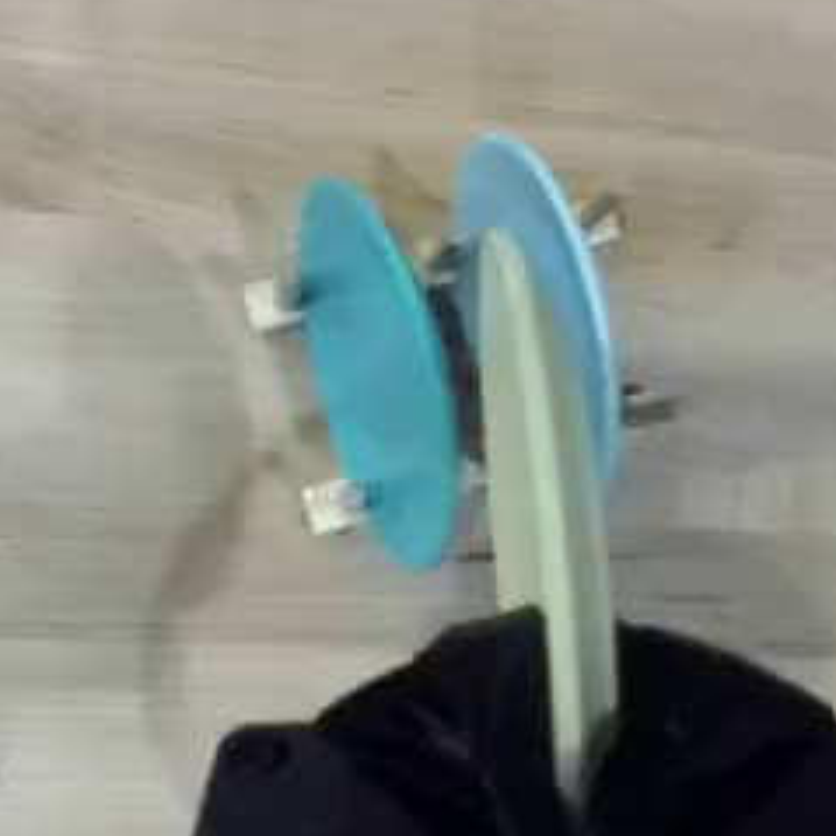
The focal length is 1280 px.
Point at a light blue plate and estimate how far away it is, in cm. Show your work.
Pixel: (369, 330)
Endpoints: (318, 184), (443, 559)
Span in pixels = sqrt((443 - 318)^2 + (559 - 184)^2) = 395 px
True span: about 11.0 cm
Distance = focal length * true span / span in pixels = 1280 * 11.0 / 395 = 35.6 cm
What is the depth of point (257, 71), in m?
0.419
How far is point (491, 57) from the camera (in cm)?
43.6
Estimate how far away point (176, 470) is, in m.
0.419
